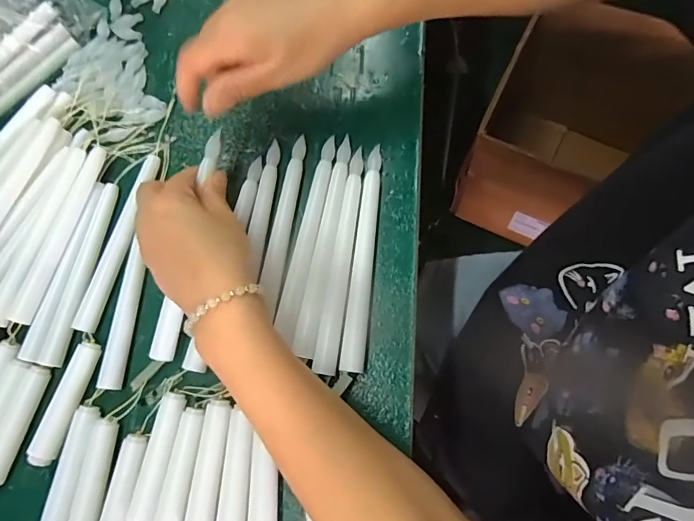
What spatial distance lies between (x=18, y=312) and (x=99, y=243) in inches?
2.97

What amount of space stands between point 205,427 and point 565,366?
264 millimetres

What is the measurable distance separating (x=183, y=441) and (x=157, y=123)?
261mm

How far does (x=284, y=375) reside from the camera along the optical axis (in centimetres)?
25.1

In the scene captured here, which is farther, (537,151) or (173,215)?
(537,151)

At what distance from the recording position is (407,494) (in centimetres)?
24.4

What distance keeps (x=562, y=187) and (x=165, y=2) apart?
636 millimetres

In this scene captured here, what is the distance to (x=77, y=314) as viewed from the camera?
33.9cm

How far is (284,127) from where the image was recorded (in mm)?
372

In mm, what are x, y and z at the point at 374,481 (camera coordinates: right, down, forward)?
(14, 116, 234)

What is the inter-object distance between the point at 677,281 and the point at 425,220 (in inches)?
35.64

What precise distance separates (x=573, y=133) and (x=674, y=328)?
48.2 centimetres

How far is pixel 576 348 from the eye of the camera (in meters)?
0.33

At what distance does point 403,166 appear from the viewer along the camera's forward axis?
351mm

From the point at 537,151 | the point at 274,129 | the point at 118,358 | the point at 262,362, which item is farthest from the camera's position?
the point at 537,151

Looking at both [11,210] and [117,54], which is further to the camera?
[117,54]

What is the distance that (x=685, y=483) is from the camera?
20.2 cm

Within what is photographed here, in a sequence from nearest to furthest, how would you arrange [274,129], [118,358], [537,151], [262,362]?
[262,362] → [118,358] → [274,129] → [537,151]

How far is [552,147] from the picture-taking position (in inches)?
27.15

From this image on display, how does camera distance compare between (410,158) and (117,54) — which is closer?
(410,158)

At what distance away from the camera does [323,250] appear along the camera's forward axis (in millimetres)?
347

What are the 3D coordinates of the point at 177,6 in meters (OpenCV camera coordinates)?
(-0.157, -0.234, 0.412)

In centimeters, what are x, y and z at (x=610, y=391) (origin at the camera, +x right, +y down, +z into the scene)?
(16.3, 8.1, 28.0)
